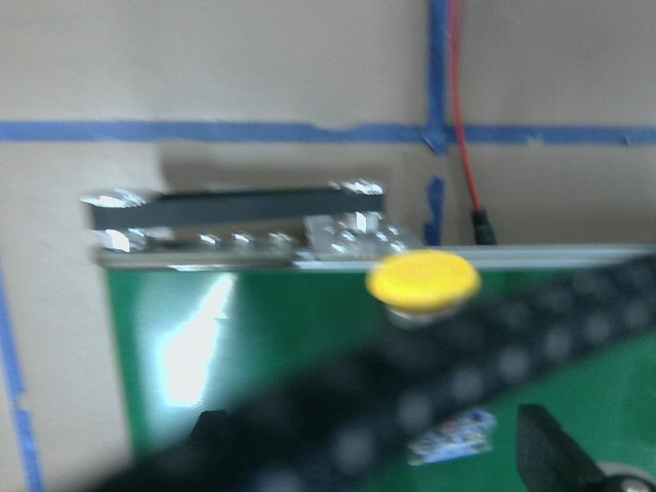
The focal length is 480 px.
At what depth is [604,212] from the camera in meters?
0.26

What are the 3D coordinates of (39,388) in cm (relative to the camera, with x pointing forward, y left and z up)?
(27.6, 17.0, -8.2)

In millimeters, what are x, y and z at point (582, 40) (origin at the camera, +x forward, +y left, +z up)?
(237, -126, 104)

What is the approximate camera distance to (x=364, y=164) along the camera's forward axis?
249mm

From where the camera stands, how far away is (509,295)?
197mm

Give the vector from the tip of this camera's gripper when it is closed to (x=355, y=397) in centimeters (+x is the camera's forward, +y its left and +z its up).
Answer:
(0.6, 0.4, 0.5)

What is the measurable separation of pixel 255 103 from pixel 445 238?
123 millimetres

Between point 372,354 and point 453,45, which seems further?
point 453,45

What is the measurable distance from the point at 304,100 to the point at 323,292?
4.05 inches

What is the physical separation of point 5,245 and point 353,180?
18.7 centimetres

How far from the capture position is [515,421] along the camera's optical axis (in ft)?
0.70

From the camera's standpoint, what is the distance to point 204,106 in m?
0.24

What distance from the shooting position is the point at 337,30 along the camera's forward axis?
230 millimetres

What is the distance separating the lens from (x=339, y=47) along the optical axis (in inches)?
9.14

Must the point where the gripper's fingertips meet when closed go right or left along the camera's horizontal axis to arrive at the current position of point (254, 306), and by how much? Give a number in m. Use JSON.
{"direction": "left", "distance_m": 0.043}

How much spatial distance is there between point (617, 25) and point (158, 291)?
25.2cm

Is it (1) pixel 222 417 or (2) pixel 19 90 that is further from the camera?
(2) pixel 19 90

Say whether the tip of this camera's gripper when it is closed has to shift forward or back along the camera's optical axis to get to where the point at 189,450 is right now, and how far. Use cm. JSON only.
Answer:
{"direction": "back", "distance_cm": 4.0}

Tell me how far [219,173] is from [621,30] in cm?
21.5

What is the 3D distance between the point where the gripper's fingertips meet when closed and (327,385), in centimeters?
1.8

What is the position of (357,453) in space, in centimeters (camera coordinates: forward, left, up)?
(15.8, -0.9, -6.8)

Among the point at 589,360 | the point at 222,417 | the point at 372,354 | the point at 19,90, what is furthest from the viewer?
the point at 19,90

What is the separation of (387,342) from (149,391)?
10.5 centimetres

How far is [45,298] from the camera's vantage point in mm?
261

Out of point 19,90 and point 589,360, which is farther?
point 19,90

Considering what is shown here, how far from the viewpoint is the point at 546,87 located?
0.795 ft

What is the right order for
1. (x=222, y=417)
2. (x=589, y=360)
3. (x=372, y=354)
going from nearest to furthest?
(x=222, y=417) < (x=372, y=354) < (x=589, y=360)
